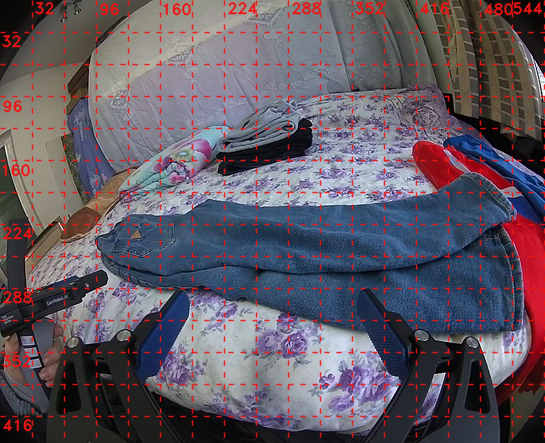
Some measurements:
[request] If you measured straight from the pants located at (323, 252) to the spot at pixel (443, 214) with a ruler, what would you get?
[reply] 15 cm
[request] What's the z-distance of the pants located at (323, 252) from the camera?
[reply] 20 cm
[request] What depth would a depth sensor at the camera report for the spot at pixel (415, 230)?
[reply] 19 cm
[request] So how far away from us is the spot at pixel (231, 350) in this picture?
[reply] 15 cm
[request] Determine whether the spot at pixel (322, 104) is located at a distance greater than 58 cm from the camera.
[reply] yes
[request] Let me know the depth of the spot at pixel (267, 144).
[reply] 56 cm
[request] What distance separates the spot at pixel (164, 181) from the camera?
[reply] 66 cm
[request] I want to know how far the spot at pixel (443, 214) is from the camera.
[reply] 18 cm
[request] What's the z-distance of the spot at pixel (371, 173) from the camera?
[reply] 37 cm
